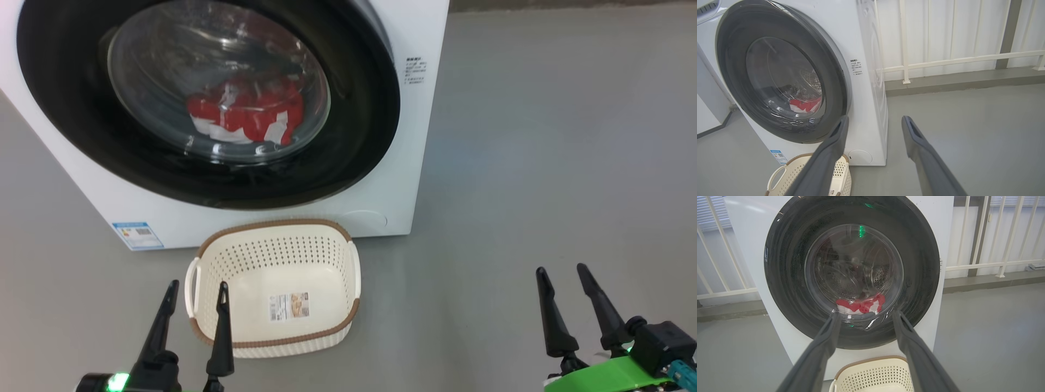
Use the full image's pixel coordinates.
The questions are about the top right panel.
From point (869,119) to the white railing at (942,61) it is 86 centimeters.
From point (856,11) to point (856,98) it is 23 centimeters.
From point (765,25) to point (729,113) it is 169 centimeters.
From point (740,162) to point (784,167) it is 52 centimeters.
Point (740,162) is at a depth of 76 centimeters.
